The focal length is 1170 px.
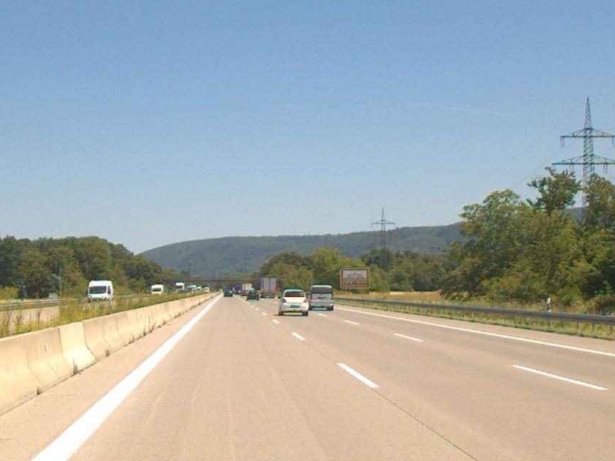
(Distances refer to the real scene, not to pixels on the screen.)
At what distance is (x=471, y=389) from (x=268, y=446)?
751 cm

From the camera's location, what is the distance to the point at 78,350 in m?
22.1

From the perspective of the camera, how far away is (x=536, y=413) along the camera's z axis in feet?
48.6

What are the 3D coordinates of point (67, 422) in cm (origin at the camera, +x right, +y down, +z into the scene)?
(-272, 207, 1303)

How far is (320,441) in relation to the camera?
11666mm

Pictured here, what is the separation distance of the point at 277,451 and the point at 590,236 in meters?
69.4

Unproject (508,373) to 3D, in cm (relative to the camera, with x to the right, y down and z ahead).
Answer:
(374, 255, 2182)

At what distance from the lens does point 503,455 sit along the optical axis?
35.9 ft

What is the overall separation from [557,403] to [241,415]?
15.3ft

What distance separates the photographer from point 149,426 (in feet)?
42.2

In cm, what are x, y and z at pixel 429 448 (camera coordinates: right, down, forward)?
(118, 202, 1128)

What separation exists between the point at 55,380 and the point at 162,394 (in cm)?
219

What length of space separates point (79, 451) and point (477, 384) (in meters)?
9.65

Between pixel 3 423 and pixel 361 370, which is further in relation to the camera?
pixel 361 370

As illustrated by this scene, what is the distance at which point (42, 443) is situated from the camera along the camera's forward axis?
11.2 m

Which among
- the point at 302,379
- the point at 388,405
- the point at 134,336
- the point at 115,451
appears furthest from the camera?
the point at 134,336

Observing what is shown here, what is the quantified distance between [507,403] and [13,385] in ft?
21.9

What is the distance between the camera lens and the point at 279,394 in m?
16.9

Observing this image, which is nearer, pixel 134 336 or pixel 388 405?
pixel 388 405

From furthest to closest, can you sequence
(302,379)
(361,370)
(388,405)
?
(361,370), (302,379), (388,405)

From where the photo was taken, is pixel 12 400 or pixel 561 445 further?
pixel 12 400

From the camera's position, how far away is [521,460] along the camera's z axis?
10.5 meters

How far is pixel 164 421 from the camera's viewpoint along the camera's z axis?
13356mm
